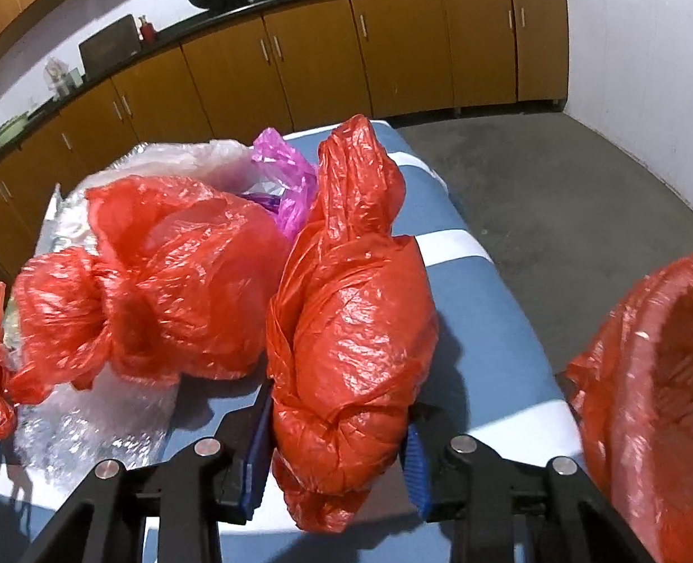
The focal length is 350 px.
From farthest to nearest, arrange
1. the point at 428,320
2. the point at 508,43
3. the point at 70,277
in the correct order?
1. the point at 508,43
2. the point at 70,277
3. the point at 428,320

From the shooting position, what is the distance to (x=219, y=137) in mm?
1453

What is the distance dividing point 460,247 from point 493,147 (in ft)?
4.402

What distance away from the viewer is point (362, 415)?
0.081 m

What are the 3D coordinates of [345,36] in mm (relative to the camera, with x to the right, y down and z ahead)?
(6, -1052, 1213)

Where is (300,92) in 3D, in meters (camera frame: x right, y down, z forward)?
(-0.199, -0.848, 1.372)

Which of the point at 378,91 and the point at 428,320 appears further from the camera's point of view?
the point at 378,91

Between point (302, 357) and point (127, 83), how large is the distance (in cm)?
172.0

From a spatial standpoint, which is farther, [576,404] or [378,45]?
[378,45]

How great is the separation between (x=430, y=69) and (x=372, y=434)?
1676mm

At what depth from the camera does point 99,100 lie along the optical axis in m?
1.156

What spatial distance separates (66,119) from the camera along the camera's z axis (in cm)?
115.0

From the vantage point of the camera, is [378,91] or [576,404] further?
[378,91]

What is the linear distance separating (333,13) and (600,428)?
1578 mm

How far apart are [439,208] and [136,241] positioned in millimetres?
197

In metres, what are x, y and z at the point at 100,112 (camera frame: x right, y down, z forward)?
(-1.168, -0.830, 1.198)

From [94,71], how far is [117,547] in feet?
7.736

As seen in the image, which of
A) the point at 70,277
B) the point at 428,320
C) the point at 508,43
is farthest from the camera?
the point at 508,43

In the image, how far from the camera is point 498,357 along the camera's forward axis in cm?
14.7

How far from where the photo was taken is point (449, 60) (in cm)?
132.1

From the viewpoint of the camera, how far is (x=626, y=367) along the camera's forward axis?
0.392 feet

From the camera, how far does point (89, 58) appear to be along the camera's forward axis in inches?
50.94

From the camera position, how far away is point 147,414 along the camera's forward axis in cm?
15.2
